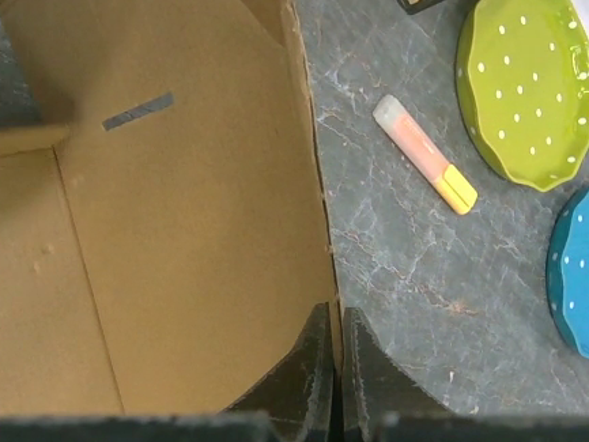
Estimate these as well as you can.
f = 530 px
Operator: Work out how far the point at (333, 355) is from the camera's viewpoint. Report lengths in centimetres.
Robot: Looks like 10.4 cm.
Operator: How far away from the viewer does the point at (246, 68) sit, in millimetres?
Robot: The camera is 160 mm from the point at (246, 68).
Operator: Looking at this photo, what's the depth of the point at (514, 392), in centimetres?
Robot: Approximately 47.2 cm.
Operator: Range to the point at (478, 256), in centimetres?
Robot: The camera is 44.5 cm from the point at (478, 256).
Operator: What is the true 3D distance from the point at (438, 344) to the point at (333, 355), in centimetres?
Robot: My estimate is 34.1 cm.
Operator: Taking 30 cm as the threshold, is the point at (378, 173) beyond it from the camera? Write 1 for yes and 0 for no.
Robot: 1
